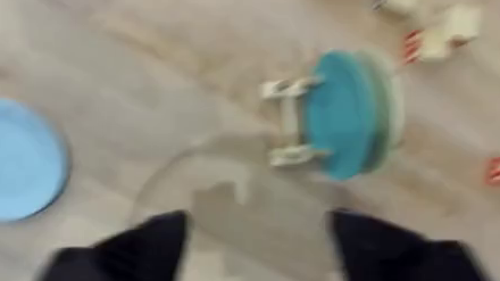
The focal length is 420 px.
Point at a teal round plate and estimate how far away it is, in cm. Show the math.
Position in the image: (339, 100)
Endpoints: (340, 51), (340, 179)
Size in pixels = 179 - 51 = 128 px
Physical size ~ 10.8 cm
Distance = focal length * physical size / size in pixels = 420 * 10.8 / 128 = 35.4 cm
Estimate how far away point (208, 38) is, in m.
0.411
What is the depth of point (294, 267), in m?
0.450
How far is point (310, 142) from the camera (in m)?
0.427
